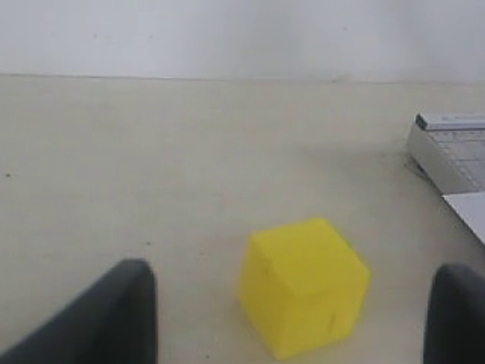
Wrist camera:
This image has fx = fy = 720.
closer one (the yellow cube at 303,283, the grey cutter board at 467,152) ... The yellow cube
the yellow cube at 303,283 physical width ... 9.0 centimetres
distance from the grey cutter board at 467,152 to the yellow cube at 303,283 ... 28.3 centimetres
